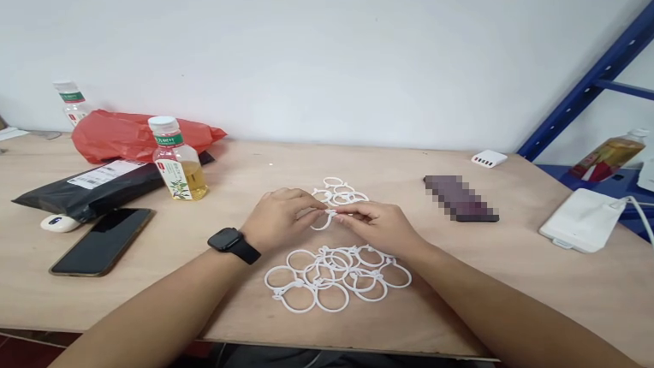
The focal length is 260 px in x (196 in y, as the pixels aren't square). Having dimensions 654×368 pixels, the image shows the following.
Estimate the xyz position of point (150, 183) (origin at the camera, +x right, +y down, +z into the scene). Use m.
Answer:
(-0.347, -0.002, 0.481)

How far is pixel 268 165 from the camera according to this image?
0.620 m

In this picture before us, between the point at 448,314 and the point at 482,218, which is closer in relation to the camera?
the point at 448,314

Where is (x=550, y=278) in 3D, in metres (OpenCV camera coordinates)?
(0.326, 0.187, 0.437)

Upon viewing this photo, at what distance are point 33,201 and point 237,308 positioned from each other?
0.437 m

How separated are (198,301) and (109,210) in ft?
1.025

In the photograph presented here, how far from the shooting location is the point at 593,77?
661 millimetres

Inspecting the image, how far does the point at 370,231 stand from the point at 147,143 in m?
0.481

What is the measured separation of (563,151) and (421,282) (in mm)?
824

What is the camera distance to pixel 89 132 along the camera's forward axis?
495 mm

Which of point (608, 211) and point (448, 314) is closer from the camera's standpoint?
point (448, 314)

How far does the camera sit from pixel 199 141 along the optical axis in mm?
575

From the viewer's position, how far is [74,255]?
1.135 feet

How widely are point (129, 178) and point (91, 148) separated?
0.152m

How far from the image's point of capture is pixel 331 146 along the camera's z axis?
75.3cm

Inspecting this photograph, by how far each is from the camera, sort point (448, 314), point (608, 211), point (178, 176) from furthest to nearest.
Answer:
point (608, 211)
point (178, 176)
point (448, 314)

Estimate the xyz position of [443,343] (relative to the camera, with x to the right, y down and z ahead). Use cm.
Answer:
(13.0, 24.1, 31.9)

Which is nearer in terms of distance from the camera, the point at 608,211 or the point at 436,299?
the point at 436,299

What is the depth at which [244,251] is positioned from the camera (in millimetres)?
322

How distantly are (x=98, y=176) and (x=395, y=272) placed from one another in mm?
587

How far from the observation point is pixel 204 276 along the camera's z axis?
0.934ft

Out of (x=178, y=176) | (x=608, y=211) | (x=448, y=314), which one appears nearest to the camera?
(x=448, y=314)

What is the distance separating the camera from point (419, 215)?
518 millimetres
